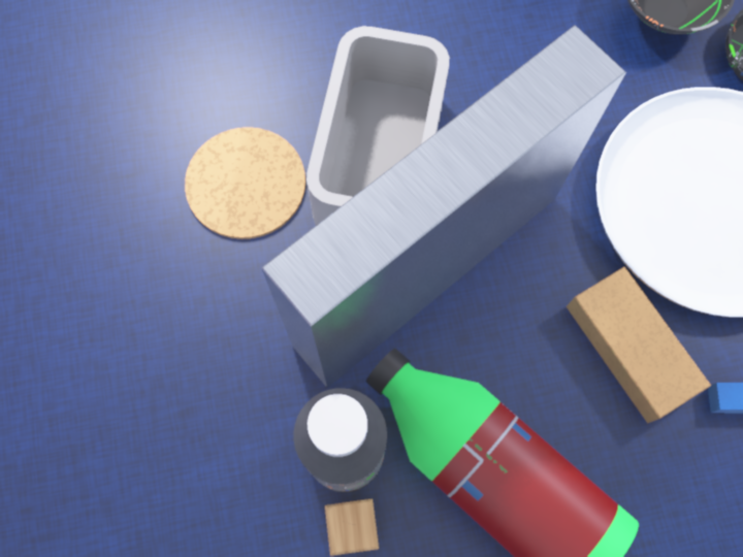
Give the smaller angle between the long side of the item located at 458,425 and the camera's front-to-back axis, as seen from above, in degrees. 49
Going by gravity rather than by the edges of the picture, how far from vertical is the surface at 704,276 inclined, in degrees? 90
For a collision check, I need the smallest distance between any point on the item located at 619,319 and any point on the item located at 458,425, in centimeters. 6.6
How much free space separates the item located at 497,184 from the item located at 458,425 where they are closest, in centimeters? 1.4
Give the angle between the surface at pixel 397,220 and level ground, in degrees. 0
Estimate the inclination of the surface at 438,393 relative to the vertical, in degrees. 57
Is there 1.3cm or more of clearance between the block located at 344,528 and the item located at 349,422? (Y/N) N
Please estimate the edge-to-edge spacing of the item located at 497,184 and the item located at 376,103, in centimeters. 0.5
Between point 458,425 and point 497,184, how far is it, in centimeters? 15.0
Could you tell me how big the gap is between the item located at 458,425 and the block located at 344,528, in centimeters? 3.4
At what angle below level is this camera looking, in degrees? 72
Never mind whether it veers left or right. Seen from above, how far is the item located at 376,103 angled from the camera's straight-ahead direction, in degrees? 10
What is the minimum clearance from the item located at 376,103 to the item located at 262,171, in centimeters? 1.0
